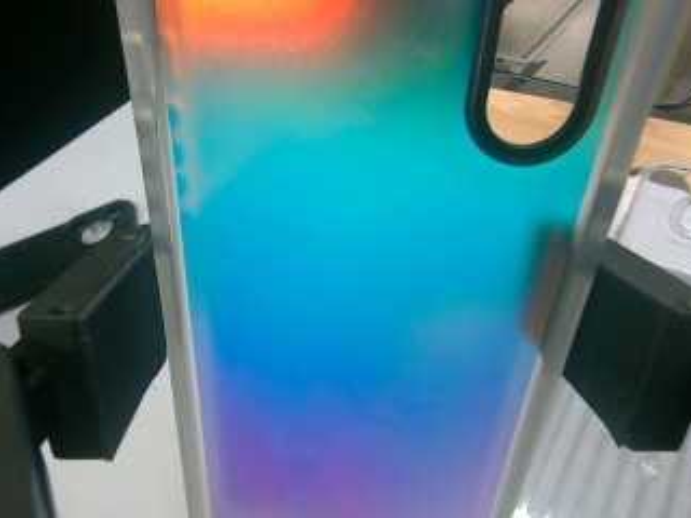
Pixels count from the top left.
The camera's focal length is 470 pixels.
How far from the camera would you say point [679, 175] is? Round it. 14 inches
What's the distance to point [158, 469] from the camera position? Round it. 10 inches
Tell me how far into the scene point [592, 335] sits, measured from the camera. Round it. 3 inches
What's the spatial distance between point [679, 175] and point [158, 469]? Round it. 16 inches
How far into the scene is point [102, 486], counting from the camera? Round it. 10 inches
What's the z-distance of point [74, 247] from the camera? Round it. 15 inches
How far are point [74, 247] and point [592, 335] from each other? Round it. 16 inches
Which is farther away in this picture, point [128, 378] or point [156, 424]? point [156, 424]
